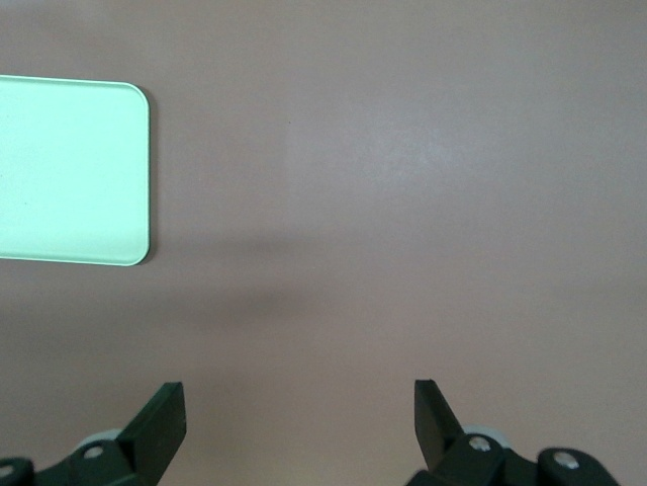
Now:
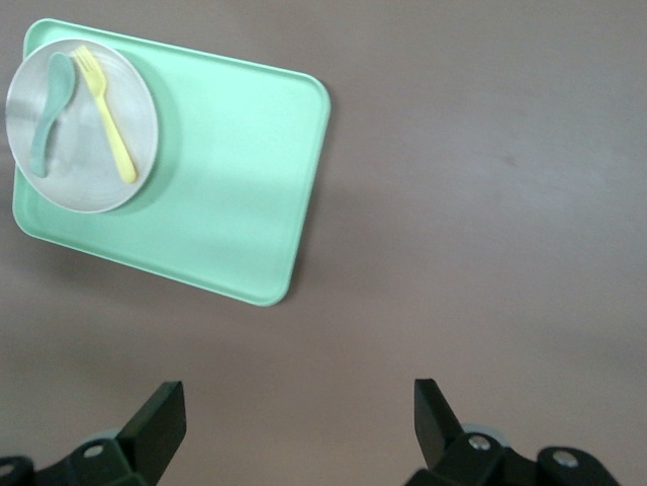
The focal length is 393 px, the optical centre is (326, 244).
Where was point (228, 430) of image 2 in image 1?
[131, 377]
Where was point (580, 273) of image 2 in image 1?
[352, 188]
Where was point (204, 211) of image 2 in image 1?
[71, 201]
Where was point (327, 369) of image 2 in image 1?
[195, 304]
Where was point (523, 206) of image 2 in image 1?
[301, 148]
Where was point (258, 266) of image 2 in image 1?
[123, 235]
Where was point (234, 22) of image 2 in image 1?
[62, 52]
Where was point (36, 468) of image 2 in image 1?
on the gripper
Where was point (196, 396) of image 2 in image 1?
[99, 355]
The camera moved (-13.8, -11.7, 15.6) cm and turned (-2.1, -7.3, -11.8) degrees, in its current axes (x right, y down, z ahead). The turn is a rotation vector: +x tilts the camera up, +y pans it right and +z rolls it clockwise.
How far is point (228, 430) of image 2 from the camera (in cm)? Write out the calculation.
Same point in image 1: (131, 377)
Lens distortion: small
With the camera's turn undone = (131, 377) rotated by (2.1, 7.3, 11.8) degrees = (172, 320)
Parallax in y = 320 - 430 = -110 px
Pixels from centre = 320 - 244 = 76 px
Depth = (focal length × move down - pixels from centre × move ahead) / parallax = (393 × (-11.7) - 76 × 15.6) / (-110) = (-4598.1 - 1185.6) / (-110) = -5783.7 / (-110) = 52.6 cm
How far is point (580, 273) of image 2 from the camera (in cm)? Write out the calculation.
Same point in image 1: (352, 188)
Lens distortion: small
With the camera's turn undone = (352, 188) rotated by (2.1, 7.3, 11.8) degrees = (416, 184)
Parallax in x = 416 - 580 = -164 px
Pixels from centre = 416 - 326 = 90 px
Depth = (focal length × move right - pixels from centre × move ahead) / parallax = (393 × (-13.8) - 90 × 15.6) / (-164) = (-5423.4 - 1404) / (-164) = -6827.4 / (-164) = 41.6 cm
